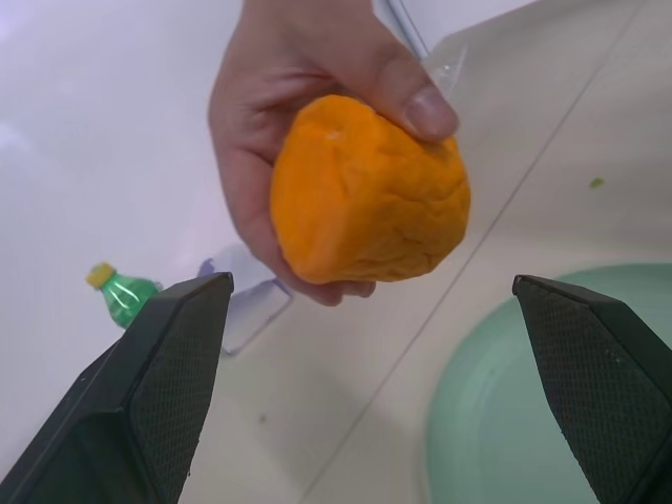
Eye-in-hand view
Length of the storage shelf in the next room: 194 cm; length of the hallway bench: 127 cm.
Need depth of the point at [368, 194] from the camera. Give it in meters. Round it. 0.11
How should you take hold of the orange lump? Close your jaws on it slowly and gently, since it looks soft and could be squashed, and keep clear of the person's fingers.
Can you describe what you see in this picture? A person's hand holds an orange, dough-like lump between two dark gripper jaws, above a pale surface with a round pale green object and a small green bottle with a yellow cap.
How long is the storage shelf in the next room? 194 cm
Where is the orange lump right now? The orange lump is in a person's hand, held up between your gripper's jaws.
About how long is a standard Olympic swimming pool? A standard Olympic swimming pool is 50 metres long.
